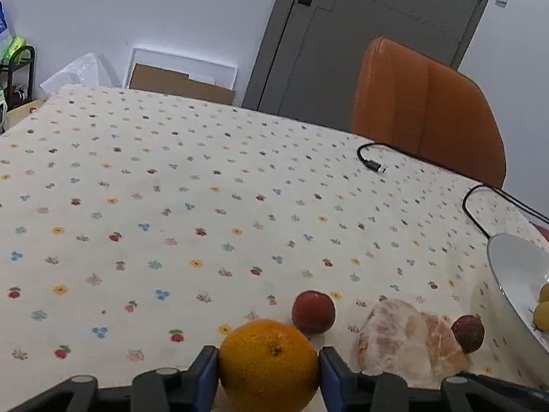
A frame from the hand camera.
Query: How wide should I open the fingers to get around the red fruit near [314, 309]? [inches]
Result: 0.9
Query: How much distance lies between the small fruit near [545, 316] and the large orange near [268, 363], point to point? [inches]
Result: 11.0
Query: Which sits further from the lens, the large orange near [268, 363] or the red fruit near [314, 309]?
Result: red fruit
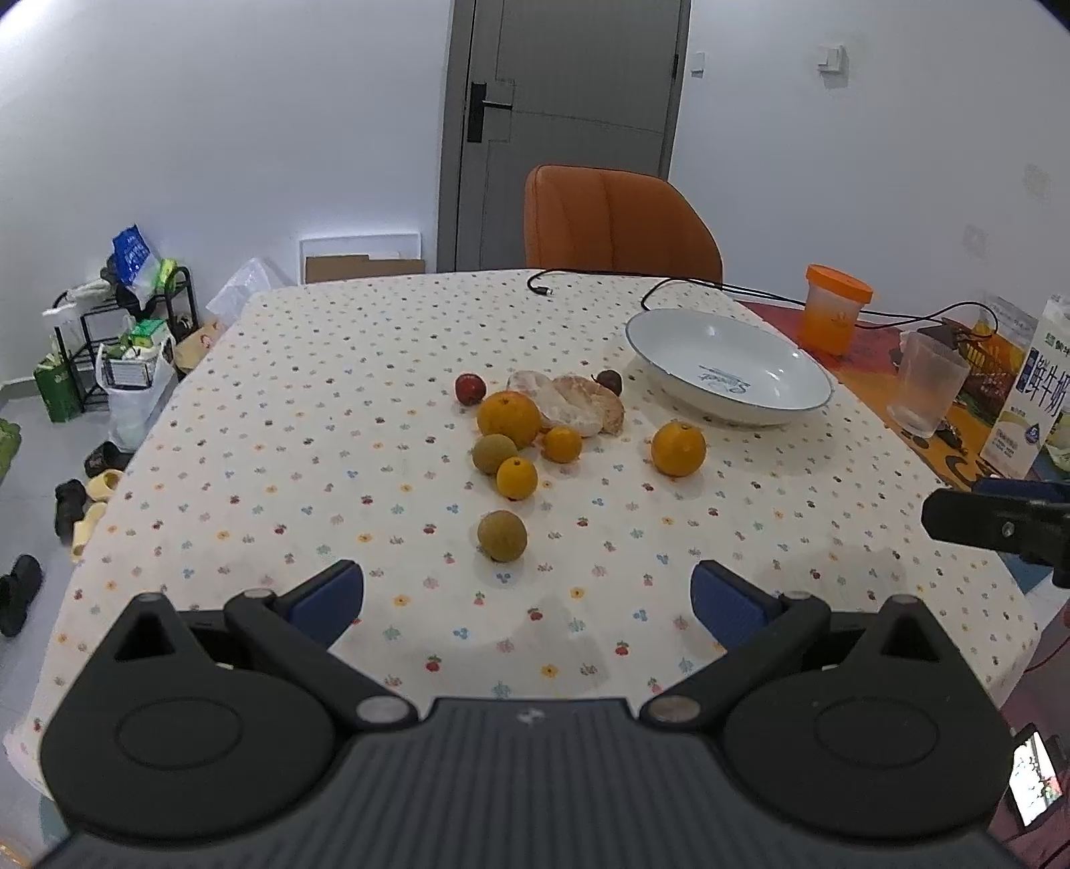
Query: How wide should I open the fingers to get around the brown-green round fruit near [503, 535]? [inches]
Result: 1.0
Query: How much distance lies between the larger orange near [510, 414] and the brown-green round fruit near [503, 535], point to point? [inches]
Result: 3.8
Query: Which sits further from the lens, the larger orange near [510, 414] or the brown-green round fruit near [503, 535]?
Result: larger orange
